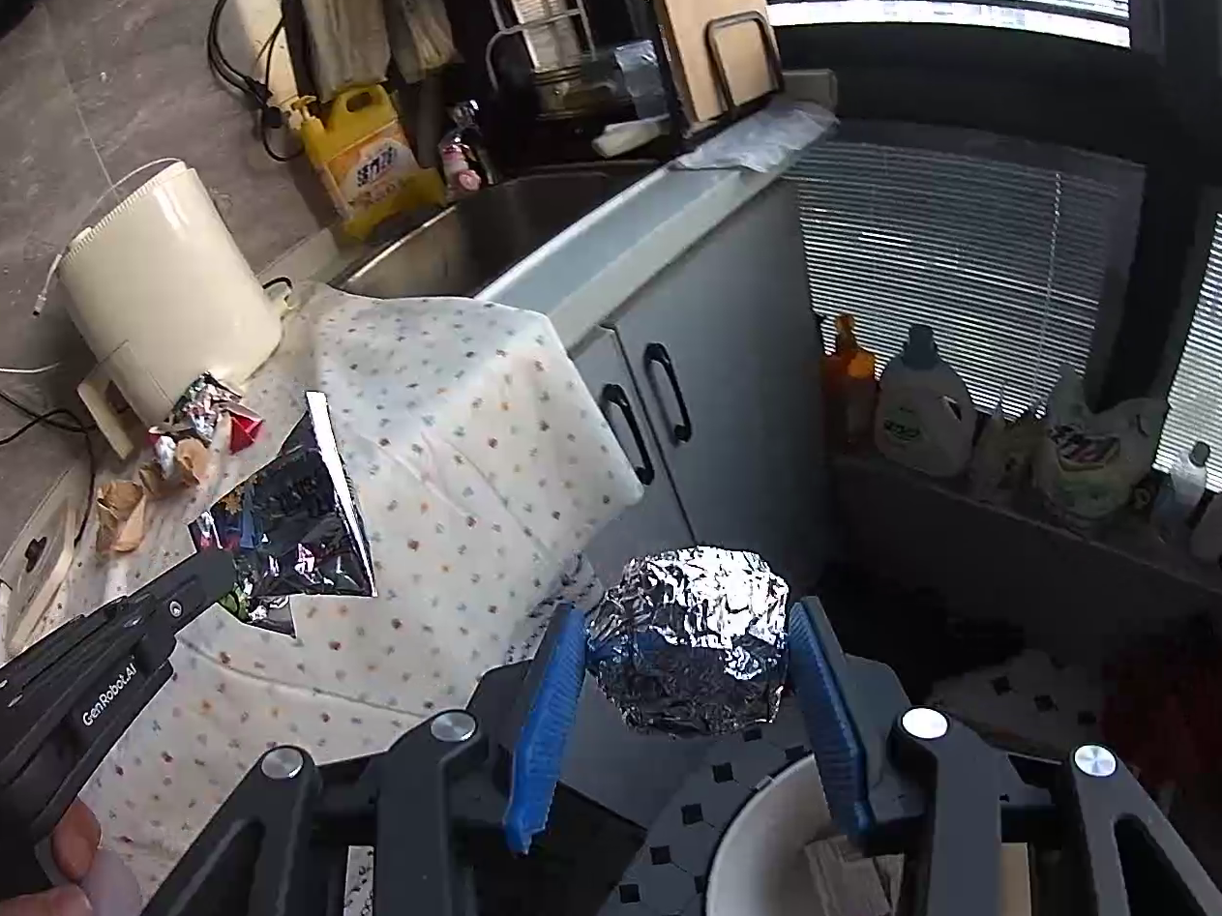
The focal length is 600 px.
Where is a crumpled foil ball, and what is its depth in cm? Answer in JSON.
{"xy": [695, 640], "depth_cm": 10.6}
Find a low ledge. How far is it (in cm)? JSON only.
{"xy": [942, 518], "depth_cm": 93.2}
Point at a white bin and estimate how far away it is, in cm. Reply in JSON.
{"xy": [772, 892], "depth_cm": 44.3}
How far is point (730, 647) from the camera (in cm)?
10.7
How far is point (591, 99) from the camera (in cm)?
61.9
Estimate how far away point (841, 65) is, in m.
0.626
